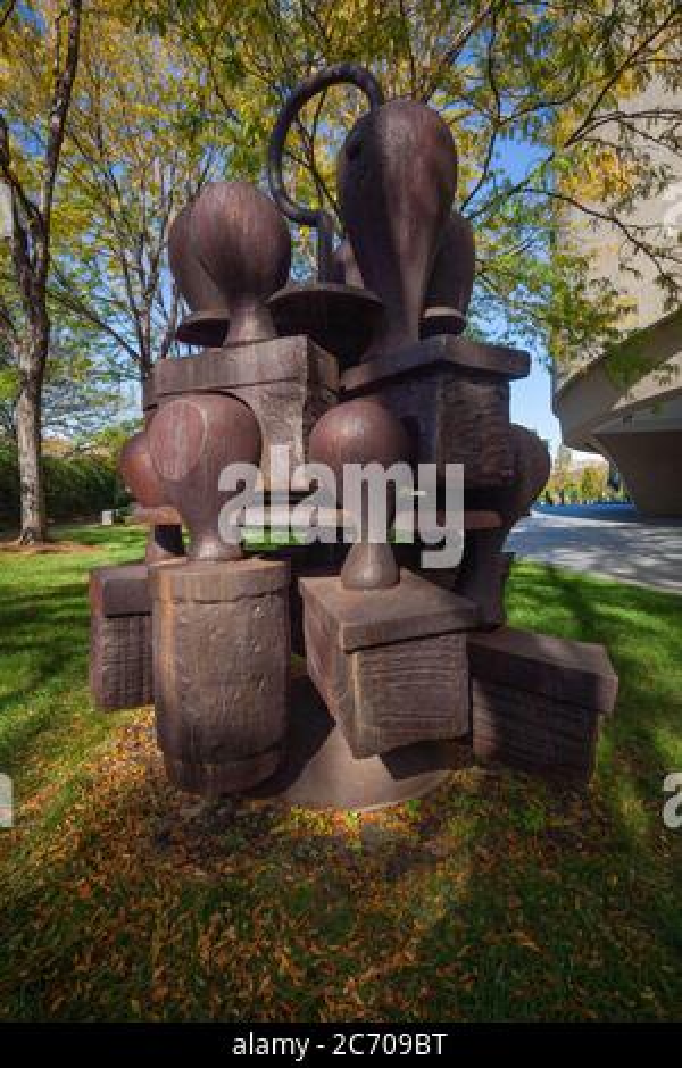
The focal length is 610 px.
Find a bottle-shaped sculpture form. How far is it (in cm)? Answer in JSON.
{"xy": [396, 207], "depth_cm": 205.4}
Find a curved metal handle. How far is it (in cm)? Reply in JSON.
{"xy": [278, 151], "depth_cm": 242.0}
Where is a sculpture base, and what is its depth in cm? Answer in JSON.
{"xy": [348, 773], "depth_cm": 224.0}
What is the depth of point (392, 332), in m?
2.15
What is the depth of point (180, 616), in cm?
180.8
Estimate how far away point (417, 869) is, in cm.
189.6
